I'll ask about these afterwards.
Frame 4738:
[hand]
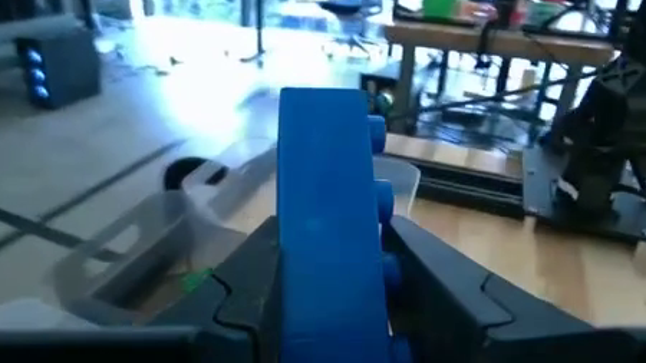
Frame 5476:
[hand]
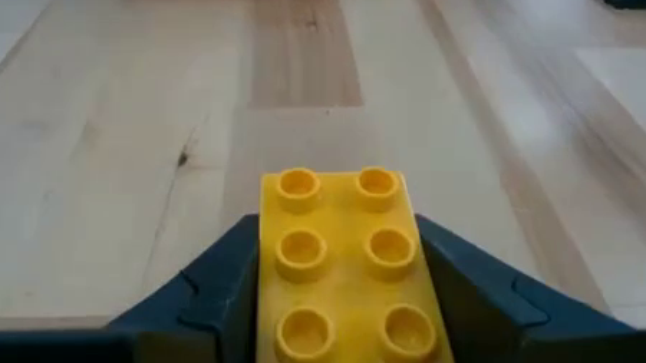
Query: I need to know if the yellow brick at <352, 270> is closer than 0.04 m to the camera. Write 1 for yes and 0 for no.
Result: 0
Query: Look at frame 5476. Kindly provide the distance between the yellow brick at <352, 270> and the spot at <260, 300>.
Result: It comes to 0.02 m.
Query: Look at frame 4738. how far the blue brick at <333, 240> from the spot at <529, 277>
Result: 0.41 m or so.
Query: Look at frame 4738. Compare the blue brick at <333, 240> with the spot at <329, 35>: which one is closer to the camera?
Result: The blue brick at <333, 240> is nearer.
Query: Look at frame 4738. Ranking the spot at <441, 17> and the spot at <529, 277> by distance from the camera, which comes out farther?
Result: Probably the spot at <441, 17>.
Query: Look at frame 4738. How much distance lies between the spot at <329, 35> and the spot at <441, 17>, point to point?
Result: roughly 2.92 m
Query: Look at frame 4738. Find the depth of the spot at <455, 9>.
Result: It's about 1.81 m away.
